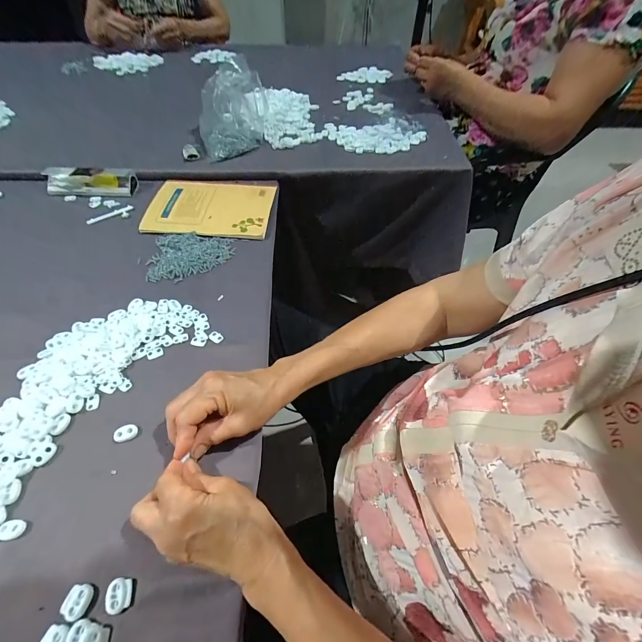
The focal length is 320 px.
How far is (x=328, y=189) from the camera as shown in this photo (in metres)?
0.64

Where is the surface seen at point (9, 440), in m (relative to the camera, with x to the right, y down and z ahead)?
(-0.314, 0.121, 0.310)

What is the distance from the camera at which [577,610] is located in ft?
0.46

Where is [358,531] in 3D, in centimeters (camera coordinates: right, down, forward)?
(3.7, 21.0, 31.3)

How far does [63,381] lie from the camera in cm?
34.5

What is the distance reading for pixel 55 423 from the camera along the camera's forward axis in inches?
12.72

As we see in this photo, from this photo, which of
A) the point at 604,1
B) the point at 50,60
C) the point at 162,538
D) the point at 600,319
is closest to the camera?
the point at 600,319

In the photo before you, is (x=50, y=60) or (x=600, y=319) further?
(x=50, y=60)

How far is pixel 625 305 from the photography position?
0.580ft

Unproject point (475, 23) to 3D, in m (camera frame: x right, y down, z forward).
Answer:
(0.931, -1.794, 1.960)

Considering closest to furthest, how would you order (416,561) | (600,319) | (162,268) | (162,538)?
(600,319), (162,538), (416,561), (162,268)

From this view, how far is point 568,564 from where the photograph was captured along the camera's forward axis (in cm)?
14.8

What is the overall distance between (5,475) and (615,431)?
0.48m

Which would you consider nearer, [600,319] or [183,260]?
[600,319]

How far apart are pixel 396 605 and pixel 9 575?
325 mm

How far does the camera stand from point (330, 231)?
2.406 ft

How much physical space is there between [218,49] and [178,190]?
891 mm

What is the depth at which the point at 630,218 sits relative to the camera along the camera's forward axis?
210 mm

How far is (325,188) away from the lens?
2.087 feet

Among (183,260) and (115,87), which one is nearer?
(183,260)

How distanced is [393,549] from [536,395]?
0.18m

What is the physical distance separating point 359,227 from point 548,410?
1.970 feet

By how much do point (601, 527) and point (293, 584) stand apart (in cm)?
18.6
